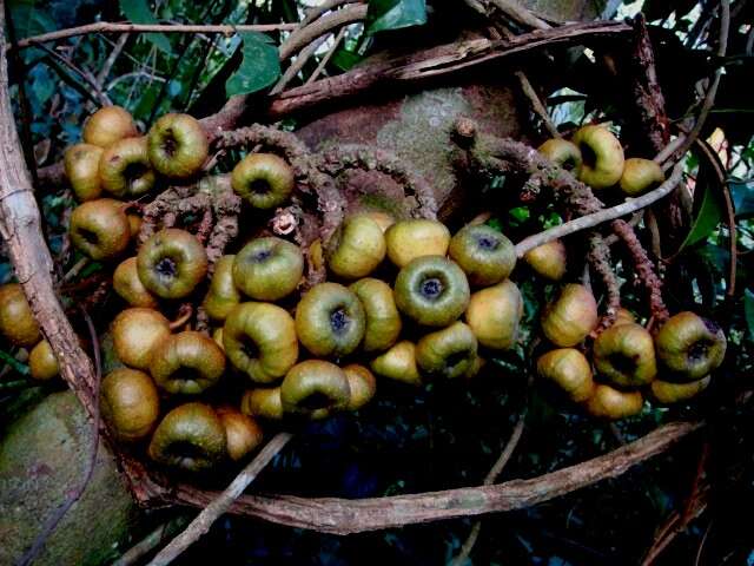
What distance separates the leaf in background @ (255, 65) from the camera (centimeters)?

Maybe 49.0cm.

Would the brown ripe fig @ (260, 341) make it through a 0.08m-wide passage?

Yes

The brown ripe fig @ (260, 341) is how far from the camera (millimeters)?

423mm from the camera.

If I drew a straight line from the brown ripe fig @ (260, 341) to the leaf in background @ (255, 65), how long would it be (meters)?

Around 0.167m, point to point.

